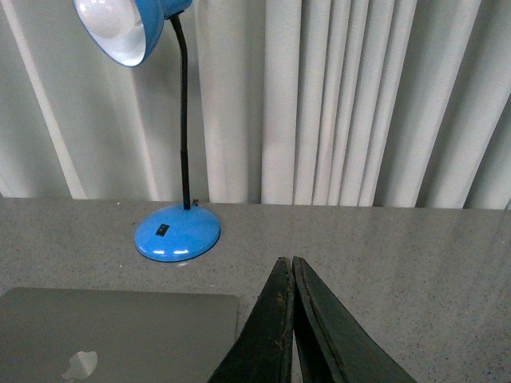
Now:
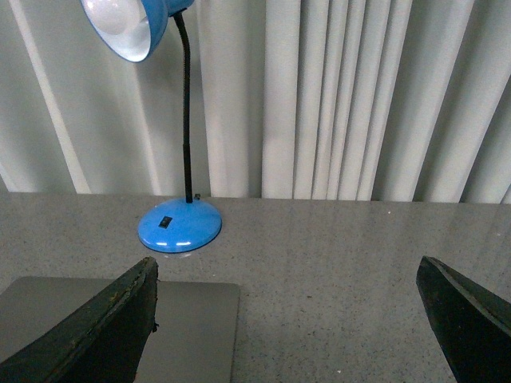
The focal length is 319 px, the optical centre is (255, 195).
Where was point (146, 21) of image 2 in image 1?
[141, 24]
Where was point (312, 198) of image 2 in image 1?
[313, 204]
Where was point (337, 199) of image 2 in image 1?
[338, 205]
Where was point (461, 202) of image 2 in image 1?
[465, 208]
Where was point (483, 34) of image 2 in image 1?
[488, 37]
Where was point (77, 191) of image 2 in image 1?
[73, 197]
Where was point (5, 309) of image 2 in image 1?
out of view
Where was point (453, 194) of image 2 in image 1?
[457, 200]
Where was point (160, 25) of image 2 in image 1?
[156, 28]
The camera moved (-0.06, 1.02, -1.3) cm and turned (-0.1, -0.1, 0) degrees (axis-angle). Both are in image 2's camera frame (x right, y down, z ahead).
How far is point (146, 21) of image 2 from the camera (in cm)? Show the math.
Same point in image 1: (141, 24)
Lens distortion: small
With the camera's turn undone = (141, 24) rotated by (0.1, 0.1, 0) degrees = (142, 23)
Shift in x = 142 − 146 = -4 px, too small to triangulate
Depth by eye ≈ 34.8 cm
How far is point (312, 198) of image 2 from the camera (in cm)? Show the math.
Same point in image 1: (313, 204)
Lens distortion: small
With the camera's turn undone = (313, 204) rotated by (0.1, 0.1, 0) degrees = (314, 203)
Shift in y = 203 − 198 = 5 px, too small to triangulate
Depth by eye ≈ 62.6 cm
